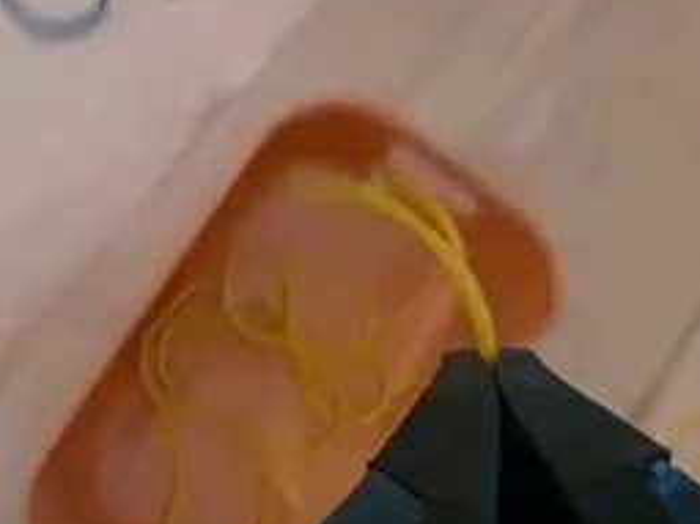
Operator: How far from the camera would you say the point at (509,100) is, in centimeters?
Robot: around 32.5 cm
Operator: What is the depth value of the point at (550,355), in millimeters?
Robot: around 330 mm
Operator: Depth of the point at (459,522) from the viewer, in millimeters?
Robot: around 65 mm
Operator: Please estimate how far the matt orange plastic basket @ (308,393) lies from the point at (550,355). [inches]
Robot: around 3.7 in
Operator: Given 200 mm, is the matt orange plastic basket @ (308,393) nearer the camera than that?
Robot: nope
